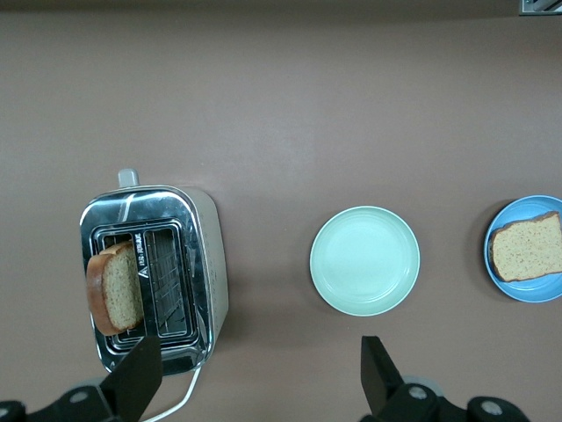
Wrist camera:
the toaster located at (198, 264) forward distance from tips along the approach axis (millimeters) ... 268
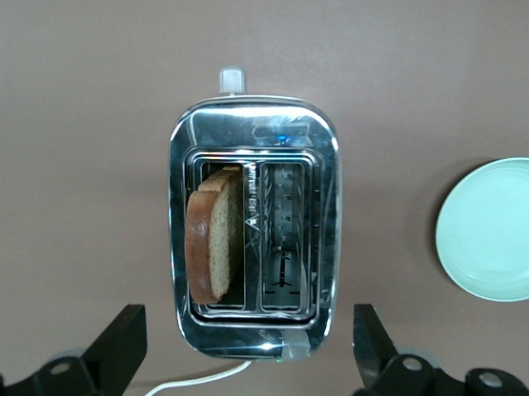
the chrome toaster located at (251, 227) forward distance from tips along the approach axis (millimeters) ... 166
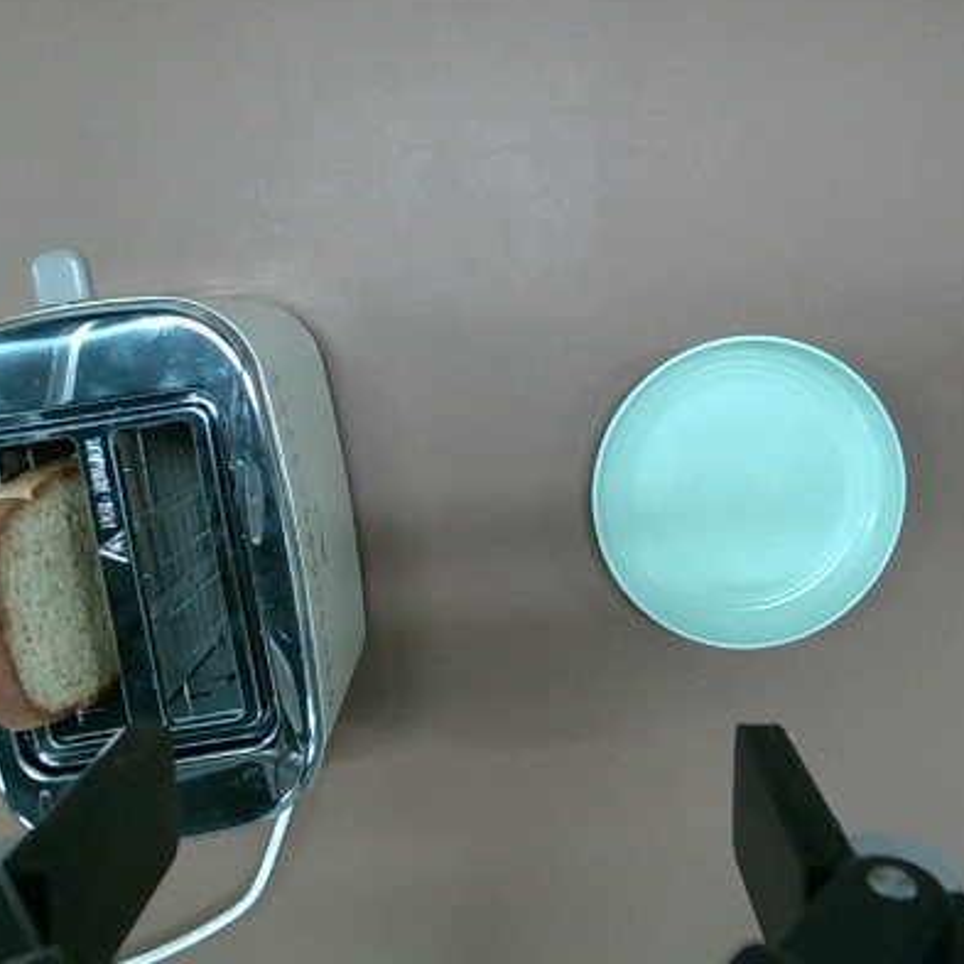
the toaster located at (145, 548) forward distance from tips along the approach axis (millimeters) ... 263
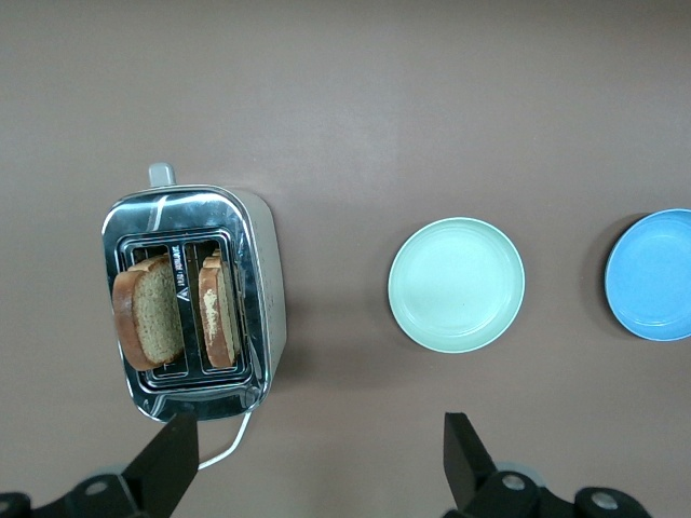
the toaster located at (265, 291) forward distance from tips along the approach axis (millimeters) ... 290
